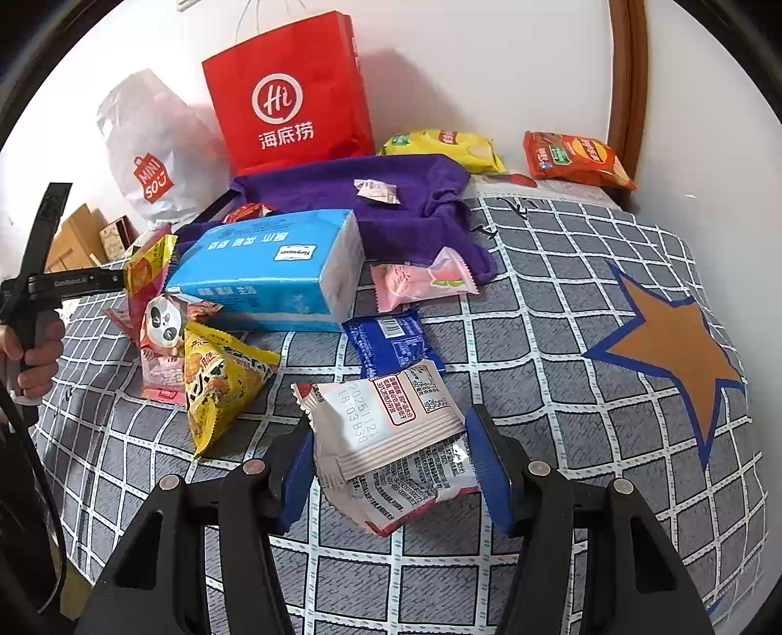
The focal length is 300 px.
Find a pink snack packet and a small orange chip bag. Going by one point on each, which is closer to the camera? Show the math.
Pink snack packet: pixel (397, 283), depth: about 21.0 cm
Small orange chip bag: pixel (579, 159), depth: about 35.1 cm
Comparison: 21.0 < 35.1
Closer: pink snack packet
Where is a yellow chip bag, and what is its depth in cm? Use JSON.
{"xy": [226, 371], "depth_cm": 13.7}
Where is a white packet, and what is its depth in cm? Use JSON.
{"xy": [381, 499], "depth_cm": 9.4}
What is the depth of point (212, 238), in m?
0.214
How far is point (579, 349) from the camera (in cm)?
17.6
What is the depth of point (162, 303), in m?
0.173
